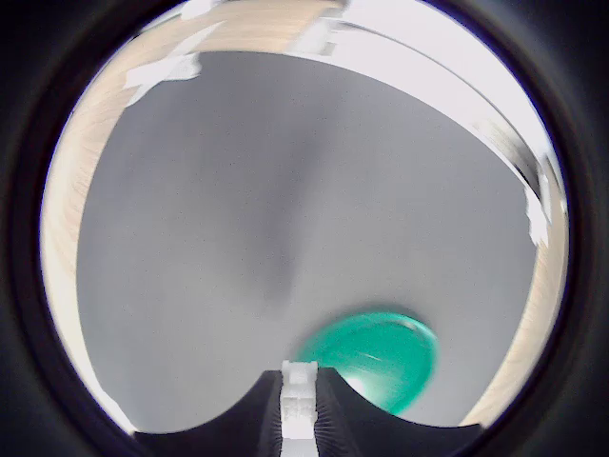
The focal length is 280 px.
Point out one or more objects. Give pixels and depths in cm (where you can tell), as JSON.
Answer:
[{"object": "green lid", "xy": [375, 354], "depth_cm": 12.2}, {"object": "white terminal", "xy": [297, 405]}]

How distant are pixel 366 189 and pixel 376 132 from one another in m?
0.034

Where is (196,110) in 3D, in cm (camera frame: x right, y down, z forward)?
(-6.4, -7.3, 12.5)

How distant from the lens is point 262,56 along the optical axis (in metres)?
0.129

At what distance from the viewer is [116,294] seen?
116 millimetres

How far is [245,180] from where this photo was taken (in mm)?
125

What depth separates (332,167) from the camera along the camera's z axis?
0.128m

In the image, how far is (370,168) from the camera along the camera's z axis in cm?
12.9

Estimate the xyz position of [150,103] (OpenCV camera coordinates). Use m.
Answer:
(-0.109, -0.093, 0.124)

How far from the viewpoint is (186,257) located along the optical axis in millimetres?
121

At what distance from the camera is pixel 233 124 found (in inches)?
4.96

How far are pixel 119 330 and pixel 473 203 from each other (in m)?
0.244

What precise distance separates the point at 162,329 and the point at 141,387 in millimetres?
74

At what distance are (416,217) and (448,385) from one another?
0.124 metres

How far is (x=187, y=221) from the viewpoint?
12.2 centimetres
